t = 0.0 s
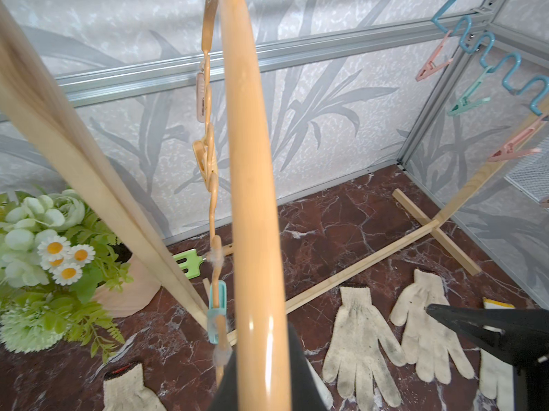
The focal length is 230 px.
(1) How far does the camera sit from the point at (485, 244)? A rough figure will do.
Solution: The depth is 69 centimetres.
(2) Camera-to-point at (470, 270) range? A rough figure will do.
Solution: About 58 centimetres.
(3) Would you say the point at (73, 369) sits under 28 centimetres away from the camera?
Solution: nope
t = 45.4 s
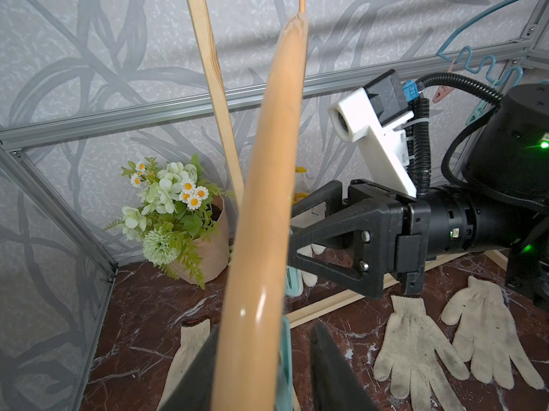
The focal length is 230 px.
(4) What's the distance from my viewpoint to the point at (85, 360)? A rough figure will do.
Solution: I'd say 54 centimetres.
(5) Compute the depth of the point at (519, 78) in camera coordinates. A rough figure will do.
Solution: 59 centimetres.
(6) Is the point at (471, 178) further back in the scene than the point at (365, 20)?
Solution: nope
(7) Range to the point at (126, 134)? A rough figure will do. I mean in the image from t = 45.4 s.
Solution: The camera is 50 centimetres from the point at (126, 134).
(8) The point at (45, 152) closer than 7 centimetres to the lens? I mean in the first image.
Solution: nope
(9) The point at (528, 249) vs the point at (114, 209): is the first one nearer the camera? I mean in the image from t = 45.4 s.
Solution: yep
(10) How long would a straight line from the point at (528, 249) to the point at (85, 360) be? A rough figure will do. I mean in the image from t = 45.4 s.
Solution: Straight line: 80 centimetres.
